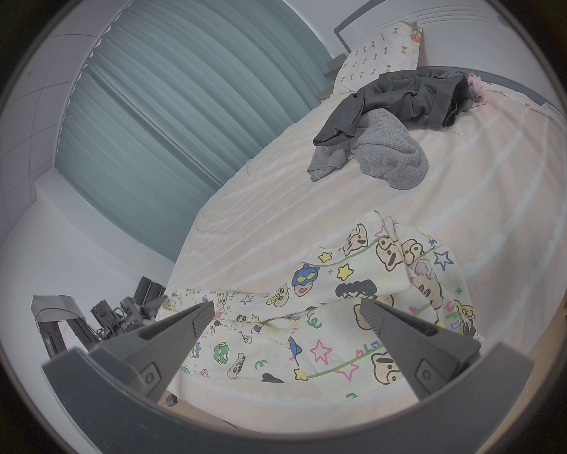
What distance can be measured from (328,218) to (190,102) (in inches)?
63.86

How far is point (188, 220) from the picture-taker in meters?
1.779

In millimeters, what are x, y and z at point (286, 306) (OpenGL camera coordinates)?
(5, -112, -202)

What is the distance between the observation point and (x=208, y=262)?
551mm

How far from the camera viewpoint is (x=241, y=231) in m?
0.503

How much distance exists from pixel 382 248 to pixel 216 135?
1.608 meters

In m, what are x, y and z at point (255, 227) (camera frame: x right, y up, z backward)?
(-0.082, -0.001, -0.457)

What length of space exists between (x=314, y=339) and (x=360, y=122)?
391 mm

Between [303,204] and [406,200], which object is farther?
[303,204]

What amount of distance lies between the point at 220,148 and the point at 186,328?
1.623m

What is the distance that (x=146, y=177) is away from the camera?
1.328 m

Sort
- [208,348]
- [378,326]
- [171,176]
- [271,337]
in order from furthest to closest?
[171,176]
[208,348]
[271,337]
[378,326]

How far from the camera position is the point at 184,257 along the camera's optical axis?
0.877 meters

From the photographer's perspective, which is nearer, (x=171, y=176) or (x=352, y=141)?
(x=352, y=141)

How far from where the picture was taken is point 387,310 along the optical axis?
0.207ft

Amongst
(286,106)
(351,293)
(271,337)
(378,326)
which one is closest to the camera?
(378,326)

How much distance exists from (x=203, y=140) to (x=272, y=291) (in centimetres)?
156.3

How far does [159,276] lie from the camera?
73.03 inches

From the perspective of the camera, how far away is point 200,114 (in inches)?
43.47

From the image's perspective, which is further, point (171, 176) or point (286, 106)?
point (171, 176)

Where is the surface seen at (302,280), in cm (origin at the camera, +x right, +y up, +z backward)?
(2.8, -7.8, -21.7)

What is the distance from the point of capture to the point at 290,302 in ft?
0.664

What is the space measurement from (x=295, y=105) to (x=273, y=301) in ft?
5.200
